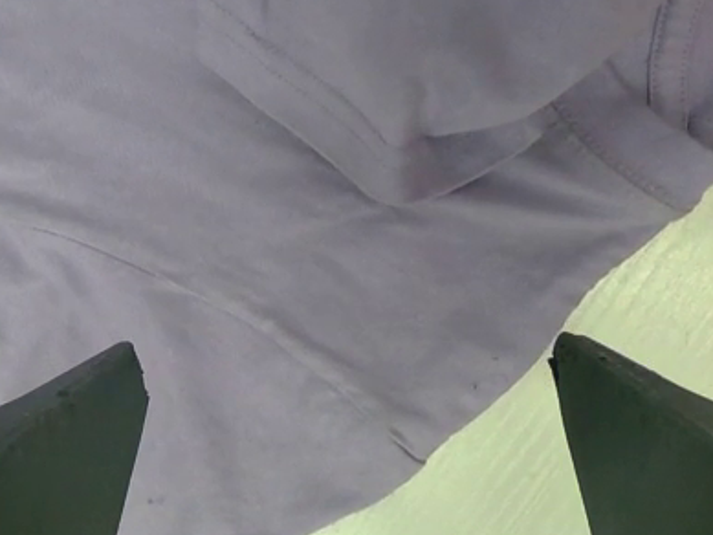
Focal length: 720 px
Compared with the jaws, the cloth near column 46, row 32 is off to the left.
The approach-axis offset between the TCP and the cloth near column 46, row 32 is 13.7 cm.
